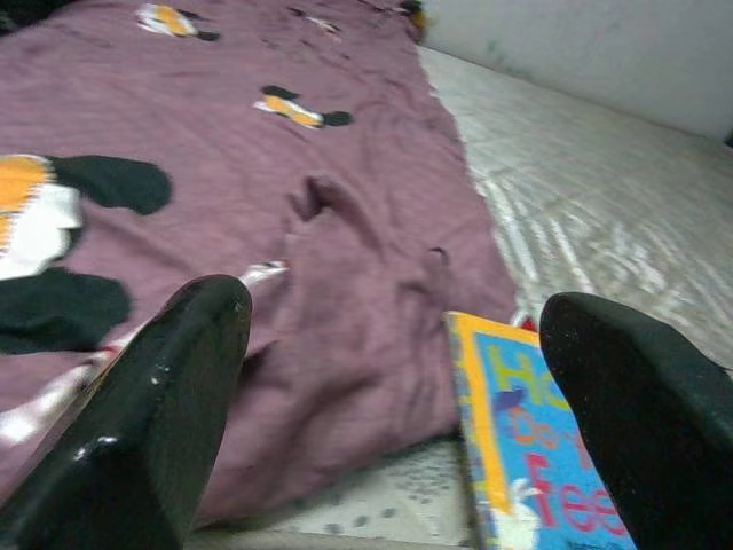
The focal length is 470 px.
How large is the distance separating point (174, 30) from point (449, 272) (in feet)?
2.053

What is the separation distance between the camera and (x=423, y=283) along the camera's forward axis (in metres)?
0.329

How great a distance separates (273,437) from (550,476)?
18.5cm

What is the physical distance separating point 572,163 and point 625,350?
0.897 metres

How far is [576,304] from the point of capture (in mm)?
88

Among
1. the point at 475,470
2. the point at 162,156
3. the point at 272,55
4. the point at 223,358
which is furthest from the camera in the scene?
the point at 272,55

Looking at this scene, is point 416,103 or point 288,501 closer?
point 288,501

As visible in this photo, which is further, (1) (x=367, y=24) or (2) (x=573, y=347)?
(1) (x=367, y=24)

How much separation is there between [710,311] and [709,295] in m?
0.049

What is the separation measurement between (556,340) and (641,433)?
3.0cm

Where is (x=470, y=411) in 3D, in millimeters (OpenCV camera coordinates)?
(64, 89, 301)

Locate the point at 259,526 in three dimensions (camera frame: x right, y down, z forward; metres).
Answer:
(-0.056, 0.126, 0.231)

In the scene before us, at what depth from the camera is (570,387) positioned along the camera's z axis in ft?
0.295

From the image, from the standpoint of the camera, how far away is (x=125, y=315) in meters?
0.273

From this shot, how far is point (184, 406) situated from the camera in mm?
66

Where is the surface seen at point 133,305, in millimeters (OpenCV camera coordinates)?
(-145, 19, 282)

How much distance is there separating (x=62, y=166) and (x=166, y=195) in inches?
3.17

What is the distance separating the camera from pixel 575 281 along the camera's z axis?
0.533 m

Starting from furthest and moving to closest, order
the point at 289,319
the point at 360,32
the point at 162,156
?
the point at 360,32
the point at 162,156
the point at 289,319

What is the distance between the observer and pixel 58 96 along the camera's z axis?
0.472 metres

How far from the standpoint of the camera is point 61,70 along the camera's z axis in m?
0.520

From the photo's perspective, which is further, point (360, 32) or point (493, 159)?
point (360, 32)

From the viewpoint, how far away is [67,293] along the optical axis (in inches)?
10.82
